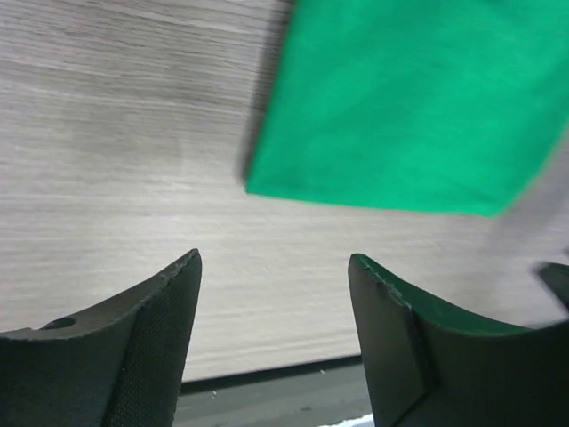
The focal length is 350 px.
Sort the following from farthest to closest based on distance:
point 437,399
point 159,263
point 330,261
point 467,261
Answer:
1. point 467,261
2. point 330,261
3. point 159,263
4. point 437,399

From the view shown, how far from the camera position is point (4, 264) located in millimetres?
181

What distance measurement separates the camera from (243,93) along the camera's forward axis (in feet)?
0.568

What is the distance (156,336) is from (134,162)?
109mm

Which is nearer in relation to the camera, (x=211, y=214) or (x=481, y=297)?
(x=211, y=214)

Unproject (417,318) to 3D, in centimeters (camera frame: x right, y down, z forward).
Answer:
(3.0, 2.3, 7.8)

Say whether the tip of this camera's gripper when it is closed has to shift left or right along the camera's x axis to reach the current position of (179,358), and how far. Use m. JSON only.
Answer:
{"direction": "left", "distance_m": 0.032}

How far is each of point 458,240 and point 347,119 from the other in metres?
0.172

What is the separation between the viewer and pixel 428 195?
250mm

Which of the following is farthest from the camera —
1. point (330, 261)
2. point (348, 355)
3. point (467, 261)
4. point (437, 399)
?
point (348, 355)

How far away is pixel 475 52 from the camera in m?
0.198

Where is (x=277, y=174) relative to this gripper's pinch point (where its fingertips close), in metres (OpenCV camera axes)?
(-0.001, -0.041, 0.051)

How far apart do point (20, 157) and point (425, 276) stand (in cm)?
30.3

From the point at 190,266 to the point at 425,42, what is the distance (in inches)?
6.47

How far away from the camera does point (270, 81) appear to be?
17.4cm

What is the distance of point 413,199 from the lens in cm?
24.8

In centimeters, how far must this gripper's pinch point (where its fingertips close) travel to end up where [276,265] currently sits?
9.7

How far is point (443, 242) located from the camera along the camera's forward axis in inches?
11.56

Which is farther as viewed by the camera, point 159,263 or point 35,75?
point 159,263

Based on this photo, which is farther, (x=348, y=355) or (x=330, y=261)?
(x=348, y=355)

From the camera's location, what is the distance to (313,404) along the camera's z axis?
37.0cm

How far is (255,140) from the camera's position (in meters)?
0.189

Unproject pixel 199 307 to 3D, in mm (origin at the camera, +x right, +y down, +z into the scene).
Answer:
(-60, 64, 243)

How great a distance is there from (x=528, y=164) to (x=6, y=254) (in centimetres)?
34.0

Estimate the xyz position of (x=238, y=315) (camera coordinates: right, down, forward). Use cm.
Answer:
(-3.5, 7.5, 26.1)

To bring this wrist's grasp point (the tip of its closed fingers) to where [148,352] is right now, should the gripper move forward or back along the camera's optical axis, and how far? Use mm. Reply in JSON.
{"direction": "back", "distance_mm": 61}

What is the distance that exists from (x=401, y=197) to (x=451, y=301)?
0.567 feet
